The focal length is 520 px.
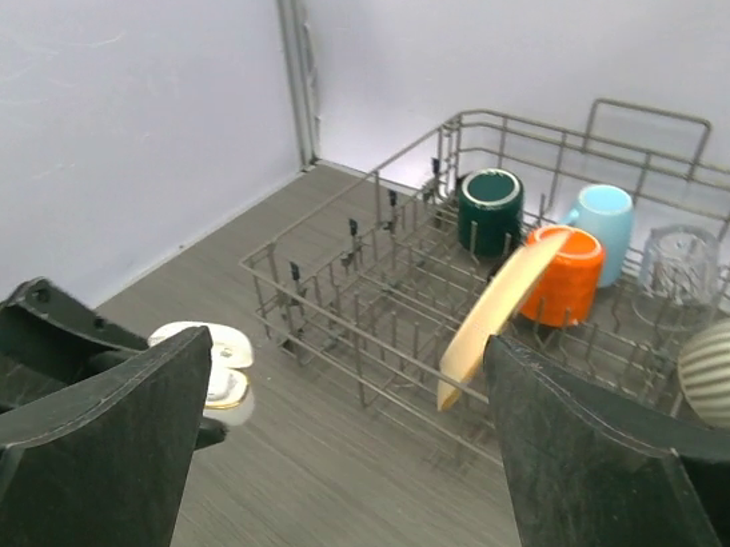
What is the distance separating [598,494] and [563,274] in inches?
19.57

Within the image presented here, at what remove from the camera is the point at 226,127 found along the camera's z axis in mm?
866

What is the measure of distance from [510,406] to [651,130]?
0.63 m

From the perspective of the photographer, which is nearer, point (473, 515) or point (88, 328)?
point (88, 328)

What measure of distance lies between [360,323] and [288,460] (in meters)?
0.20

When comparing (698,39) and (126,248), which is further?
(126,248)

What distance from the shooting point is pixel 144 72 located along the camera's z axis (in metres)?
0.72

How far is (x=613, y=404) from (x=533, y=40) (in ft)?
2.24

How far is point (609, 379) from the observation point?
1.836ft

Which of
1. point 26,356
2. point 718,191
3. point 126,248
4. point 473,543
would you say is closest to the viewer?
point 26,356

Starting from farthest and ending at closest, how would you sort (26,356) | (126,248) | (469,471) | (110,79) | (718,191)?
(126,248)
(110,79)
(718,191)
(469,471)
(26,356)

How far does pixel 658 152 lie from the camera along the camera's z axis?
0.65 m

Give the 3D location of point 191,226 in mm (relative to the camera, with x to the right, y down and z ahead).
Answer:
(-297, -81, 888)

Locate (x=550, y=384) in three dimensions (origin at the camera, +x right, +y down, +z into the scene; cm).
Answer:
(3.6, 2.2, 10.2)

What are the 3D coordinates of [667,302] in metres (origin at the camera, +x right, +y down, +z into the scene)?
(0.331, 0.032, 0.573)

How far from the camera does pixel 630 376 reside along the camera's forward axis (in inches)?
22.03

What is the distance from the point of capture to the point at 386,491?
1.625 ft

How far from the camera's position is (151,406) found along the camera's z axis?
107 mm

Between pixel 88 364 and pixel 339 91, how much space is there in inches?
29.95

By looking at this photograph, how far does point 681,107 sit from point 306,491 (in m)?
0.59

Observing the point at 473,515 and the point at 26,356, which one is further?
the point at 473,515

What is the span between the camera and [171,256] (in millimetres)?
791

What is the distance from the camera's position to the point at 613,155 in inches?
26.86
